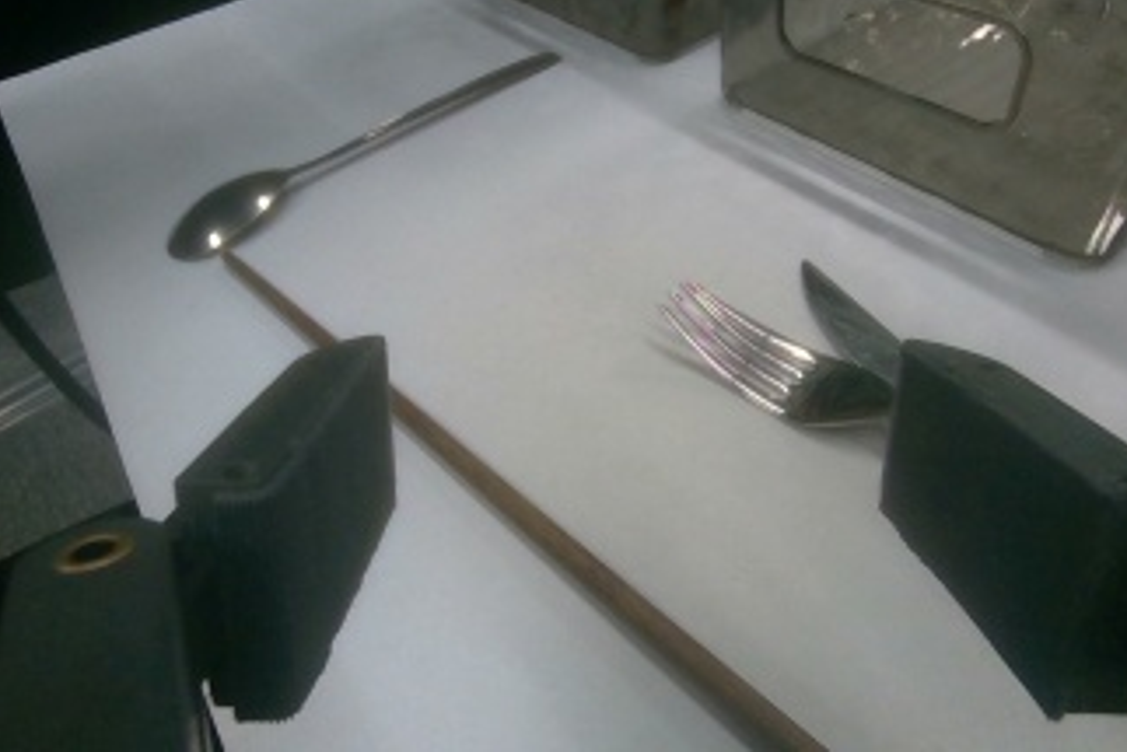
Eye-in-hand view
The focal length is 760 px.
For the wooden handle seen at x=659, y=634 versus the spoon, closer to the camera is the wooden handle.
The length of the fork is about 6.6 cm.
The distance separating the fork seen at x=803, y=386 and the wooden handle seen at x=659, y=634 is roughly 7.5 cm.
